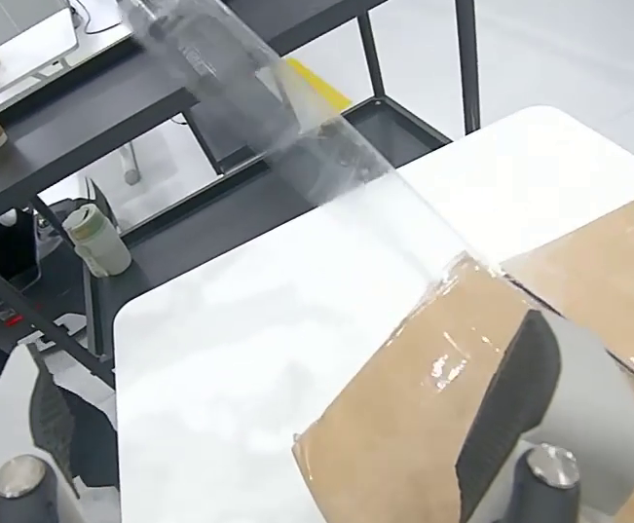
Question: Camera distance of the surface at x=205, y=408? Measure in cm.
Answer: 43

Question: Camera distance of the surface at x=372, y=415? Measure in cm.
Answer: 21

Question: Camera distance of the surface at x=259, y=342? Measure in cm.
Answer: 46

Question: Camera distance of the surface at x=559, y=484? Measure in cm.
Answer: 7

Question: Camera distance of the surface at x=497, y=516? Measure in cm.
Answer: 7

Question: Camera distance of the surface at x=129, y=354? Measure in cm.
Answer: 49

